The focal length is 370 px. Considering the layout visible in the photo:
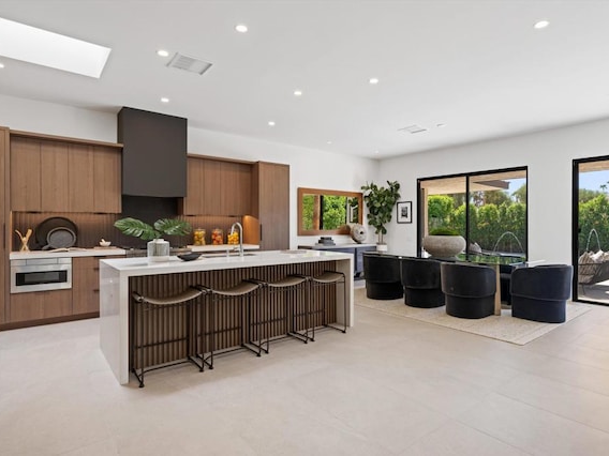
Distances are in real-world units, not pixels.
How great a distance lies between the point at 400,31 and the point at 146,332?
3.58 meters

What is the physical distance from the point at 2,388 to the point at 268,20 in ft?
12.2

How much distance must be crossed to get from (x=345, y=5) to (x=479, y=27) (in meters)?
1.24

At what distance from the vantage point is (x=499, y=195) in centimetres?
725

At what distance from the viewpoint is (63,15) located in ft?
10.3

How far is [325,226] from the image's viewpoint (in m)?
8.64

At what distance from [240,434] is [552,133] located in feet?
22.9

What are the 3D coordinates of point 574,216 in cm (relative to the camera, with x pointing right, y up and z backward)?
(461, 19, -608)

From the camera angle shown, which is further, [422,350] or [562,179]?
[562,179]

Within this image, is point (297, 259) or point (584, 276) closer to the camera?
point (297, 259)

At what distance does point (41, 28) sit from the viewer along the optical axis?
3.38 meters

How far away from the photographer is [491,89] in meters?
4.60

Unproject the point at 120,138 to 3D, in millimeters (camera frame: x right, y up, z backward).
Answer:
(-2761, 1348, -5620)

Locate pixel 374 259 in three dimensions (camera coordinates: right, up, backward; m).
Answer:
(1.19, -0.53, -6.12)

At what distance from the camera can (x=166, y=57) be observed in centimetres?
389

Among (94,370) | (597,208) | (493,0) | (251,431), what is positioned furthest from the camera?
(597,208)

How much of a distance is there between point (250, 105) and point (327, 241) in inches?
146

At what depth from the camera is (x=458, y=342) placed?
3.98 m

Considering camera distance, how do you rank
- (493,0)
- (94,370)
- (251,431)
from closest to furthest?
1. (251,431)
2. (493,0)
3. (94,370)

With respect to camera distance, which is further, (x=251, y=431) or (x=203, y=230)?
(x=203, y=230)

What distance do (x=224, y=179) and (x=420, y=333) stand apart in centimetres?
430

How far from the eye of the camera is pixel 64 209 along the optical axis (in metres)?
5.24

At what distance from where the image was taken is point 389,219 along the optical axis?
9.17m
